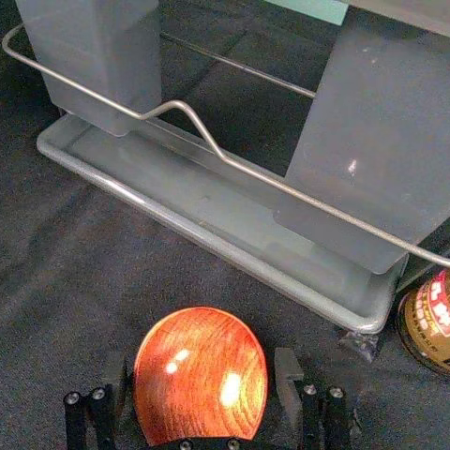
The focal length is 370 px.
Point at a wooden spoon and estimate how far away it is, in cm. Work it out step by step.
Location: (186, 404)
Edges: (133, 379), (266, 370)
Size in pixels = √((266 - 133)² + (379 - 370)²) = 133 px
Physical size ≈ 6.0 cm
Distance from the camera = focal length · physical size / size in pixels = 370 · 6.0 / 133 = 16.7 cm
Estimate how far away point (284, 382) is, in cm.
14.0
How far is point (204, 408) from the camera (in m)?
0.16
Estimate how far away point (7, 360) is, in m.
0.19
